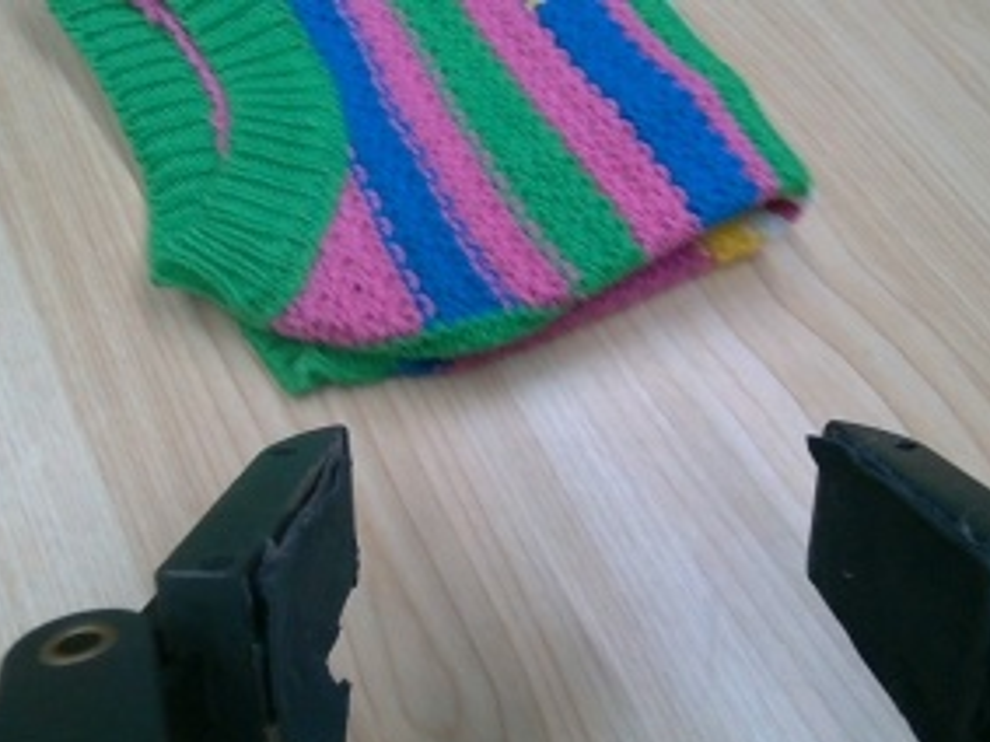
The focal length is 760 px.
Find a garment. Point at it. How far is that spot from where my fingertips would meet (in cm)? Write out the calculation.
Where the fingertips would meet: pixel (583, 464), depth ≈ 11.2 cm
Garment: pixel (446, 169), depth ≈ 15.4 cm
Ahead = object depth − fingertip depth = 15.4 − 11.2 = 4.2 cm
Right of the fingertips ≈ -2.5 cm
Down from the fingertips ≈ -5.7 cm
Total distance = √(ahead² + right² + down²) = √(4.2² + (-2.5)² + (-5.7)²) = 7.5 cm
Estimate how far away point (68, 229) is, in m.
0.155
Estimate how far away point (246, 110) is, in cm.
15.9
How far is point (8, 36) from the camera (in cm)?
17.3
